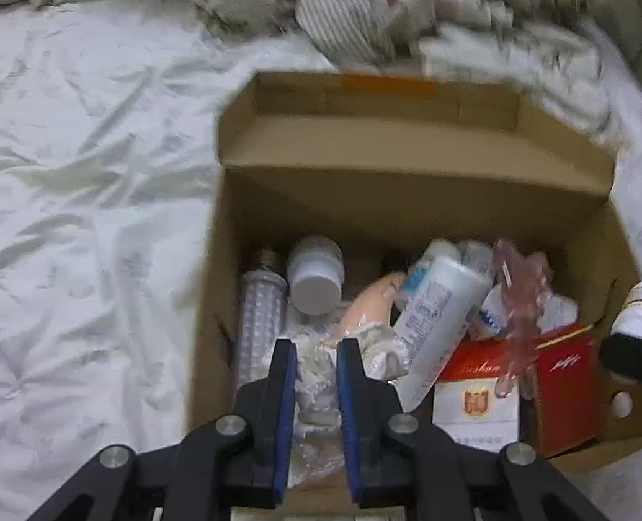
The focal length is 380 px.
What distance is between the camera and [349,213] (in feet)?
0.818

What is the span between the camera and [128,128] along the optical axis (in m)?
0.331

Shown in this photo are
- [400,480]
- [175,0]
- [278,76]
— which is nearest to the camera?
[400,480]

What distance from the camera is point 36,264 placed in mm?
274

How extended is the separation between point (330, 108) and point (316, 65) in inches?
2.88

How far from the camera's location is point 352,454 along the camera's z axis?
0.247 ft

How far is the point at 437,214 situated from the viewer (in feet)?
0.822

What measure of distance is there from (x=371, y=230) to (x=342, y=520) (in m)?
0.198

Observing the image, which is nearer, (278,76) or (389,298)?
(389,298)

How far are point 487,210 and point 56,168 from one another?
1.267 ft

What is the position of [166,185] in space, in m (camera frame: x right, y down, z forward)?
(-0.134, -0.065, 0.310)

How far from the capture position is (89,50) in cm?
43.9

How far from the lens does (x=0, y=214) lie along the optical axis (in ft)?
0.979

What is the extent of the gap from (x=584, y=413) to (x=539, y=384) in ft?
0.169

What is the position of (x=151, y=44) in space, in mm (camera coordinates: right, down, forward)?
(-237, -300, 433)

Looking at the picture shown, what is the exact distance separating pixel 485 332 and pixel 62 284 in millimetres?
323

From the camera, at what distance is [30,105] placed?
378 mm

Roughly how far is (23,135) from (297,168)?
0.391 m

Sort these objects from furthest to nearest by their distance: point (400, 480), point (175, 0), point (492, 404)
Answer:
point (175, 0) > point (492, 404) > point (400, 480)

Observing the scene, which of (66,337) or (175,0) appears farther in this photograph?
(175,0)

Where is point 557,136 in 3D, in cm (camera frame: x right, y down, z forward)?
(22.0, -11.3, 29.3)

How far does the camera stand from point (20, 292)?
26.0 centimetres

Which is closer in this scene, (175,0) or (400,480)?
(400,480)
